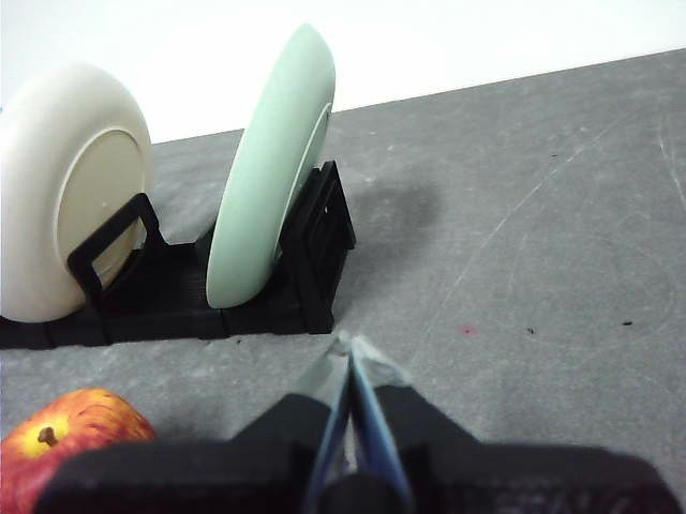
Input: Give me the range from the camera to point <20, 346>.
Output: 39.5 cm
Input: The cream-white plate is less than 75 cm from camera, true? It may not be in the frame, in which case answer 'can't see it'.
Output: Yes
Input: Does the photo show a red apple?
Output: Yes
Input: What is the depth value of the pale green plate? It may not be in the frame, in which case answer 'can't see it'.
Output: 25.3 cm
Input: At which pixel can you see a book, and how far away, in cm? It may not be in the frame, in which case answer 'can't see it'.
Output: can't see it
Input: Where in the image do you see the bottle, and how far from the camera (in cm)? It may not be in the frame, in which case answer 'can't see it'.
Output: can't see it
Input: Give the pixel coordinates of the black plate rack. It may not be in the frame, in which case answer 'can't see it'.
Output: <312, 258>
